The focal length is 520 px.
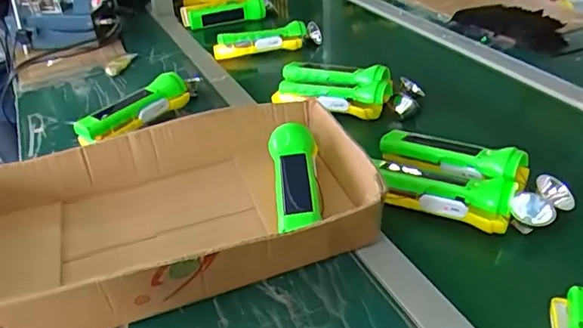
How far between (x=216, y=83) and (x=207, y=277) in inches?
18.61

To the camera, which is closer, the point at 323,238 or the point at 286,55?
the point at 323,238

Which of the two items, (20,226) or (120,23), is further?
(120,23)

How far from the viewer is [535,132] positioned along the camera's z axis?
130.5 centimetres

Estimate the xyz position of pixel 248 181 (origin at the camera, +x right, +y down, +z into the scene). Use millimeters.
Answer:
(-55, 22, 672)

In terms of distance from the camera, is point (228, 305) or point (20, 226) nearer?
point (228, 305)

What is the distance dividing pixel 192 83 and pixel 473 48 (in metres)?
0.550

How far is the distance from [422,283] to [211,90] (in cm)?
48.3

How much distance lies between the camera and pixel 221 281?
464 mm

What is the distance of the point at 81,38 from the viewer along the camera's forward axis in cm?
94.5

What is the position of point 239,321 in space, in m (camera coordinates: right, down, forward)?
(-0.045, 0.136, 0.453)

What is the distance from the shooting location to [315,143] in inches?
23.51

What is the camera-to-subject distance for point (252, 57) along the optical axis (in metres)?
0.994

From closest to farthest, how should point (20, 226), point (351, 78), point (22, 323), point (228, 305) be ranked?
point (22, 323) → point (228, 305) → point (20, 226) → point (351, 78)

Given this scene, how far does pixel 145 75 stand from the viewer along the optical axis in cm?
90.7

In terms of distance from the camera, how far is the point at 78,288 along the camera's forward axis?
0.399 meters

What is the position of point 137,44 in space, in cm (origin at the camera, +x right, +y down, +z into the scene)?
(-29.5, -22.8, 100.5)

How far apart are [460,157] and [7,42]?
89.3 centimetres

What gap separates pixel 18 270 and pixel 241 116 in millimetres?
315

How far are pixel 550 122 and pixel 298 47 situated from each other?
2.284ft

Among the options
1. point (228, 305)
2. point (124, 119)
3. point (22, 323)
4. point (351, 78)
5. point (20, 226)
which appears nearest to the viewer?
point (22, 323)

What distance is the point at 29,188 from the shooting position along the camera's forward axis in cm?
55.0

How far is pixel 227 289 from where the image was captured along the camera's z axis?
0.475 m
